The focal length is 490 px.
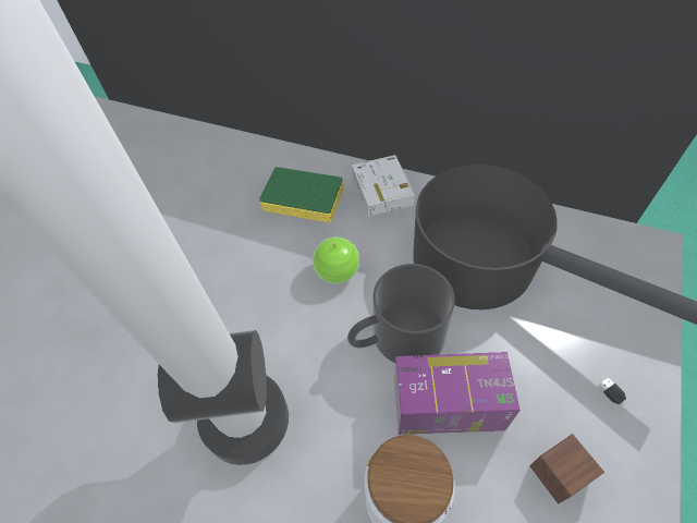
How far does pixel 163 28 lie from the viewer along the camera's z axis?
1010mm

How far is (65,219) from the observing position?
218mm

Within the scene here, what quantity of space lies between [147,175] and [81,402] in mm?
378

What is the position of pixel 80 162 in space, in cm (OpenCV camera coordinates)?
(-11.2, -4.1, 20.5)

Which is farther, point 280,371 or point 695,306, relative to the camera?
point 280,371

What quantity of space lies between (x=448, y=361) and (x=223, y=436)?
251mm

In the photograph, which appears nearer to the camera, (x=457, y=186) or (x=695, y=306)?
(x=695, y=306)

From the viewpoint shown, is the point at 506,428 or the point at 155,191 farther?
the point at 155,191

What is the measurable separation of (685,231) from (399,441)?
4.958 feet

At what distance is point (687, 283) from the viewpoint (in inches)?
56.24

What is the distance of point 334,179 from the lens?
2.441ft

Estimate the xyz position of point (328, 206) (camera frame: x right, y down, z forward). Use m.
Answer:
(-0.029, -0.080, 0.713)

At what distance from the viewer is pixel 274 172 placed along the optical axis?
758 millimetres

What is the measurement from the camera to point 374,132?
40.19 inches

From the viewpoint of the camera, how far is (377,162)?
0.763 meters

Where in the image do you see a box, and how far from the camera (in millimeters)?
[454,393], 501 millimeters

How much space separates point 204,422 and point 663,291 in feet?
1.644

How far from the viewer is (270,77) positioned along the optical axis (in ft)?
3.308

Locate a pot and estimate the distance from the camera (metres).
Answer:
(508, 235), 0.697 metres

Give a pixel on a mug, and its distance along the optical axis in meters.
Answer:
(408, 308), 0.636 meters
